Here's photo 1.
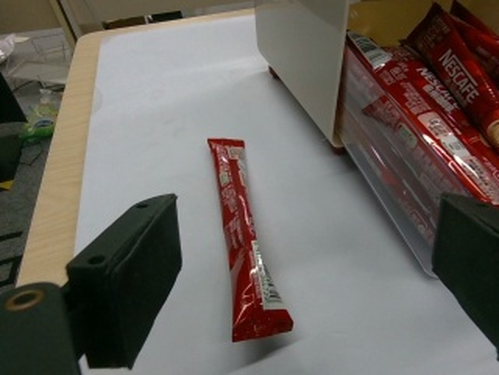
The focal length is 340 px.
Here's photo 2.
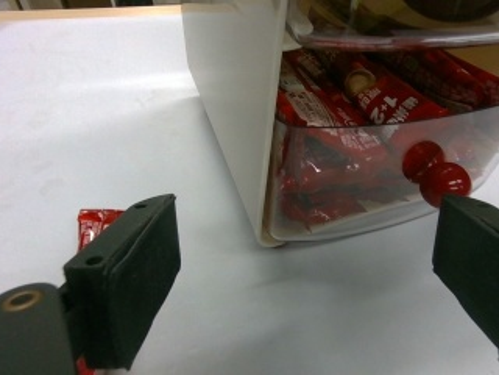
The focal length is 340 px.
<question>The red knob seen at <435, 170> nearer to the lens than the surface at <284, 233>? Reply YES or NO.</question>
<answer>YES</answer>
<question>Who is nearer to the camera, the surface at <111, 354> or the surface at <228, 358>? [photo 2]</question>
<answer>surface at <111, 354></answer>
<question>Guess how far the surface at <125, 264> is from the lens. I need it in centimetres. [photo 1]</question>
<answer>7.1</answer>
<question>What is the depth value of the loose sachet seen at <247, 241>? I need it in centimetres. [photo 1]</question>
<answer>16.6</answer>
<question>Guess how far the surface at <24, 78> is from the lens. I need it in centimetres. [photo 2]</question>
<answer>26.6</answer>
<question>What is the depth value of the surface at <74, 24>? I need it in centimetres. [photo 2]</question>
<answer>33.7</answer>
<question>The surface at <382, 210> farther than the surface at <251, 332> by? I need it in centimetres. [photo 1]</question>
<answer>5.5</answer>
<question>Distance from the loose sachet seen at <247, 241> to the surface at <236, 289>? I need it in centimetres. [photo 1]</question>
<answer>2.4</answer>
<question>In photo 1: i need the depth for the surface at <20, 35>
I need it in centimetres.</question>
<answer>207.3</answer>
